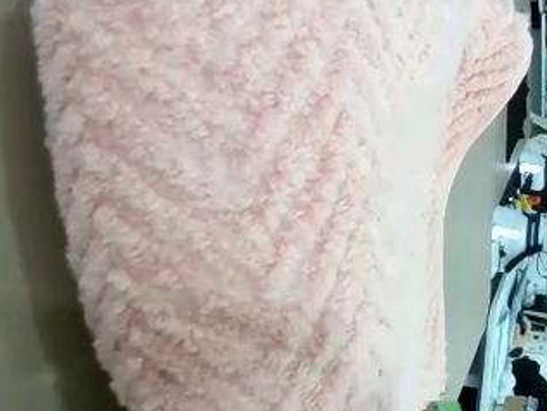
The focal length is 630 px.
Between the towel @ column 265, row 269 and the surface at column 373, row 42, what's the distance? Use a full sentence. The distance separating the towel @ column 265, row 269 and the surface at column 373, row 42 is roughly 5.4 centimetres.
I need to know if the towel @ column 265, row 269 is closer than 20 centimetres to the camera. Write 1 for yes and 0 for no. 1
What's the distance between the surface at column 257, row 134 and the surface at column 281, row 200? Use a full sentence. A straight line from the surface at column 257, row 134 to the surface at column 281, row 200 would be 1.3 centimetres long.
